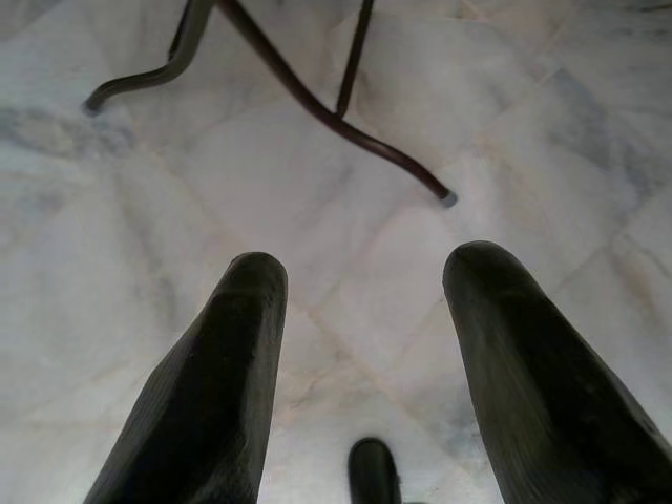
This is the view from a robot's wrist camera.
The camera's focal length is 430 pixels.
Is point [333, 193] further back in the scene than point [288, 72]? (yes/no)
Yes

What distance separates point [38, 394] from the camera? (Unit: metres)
0.623

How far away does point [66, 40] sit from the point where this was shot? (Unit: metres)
0.800

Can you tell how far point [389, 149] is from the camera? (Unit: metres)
0.592

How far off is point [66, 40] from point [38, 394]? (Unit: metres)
0.638

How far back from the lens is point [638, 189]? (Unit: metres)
0.741

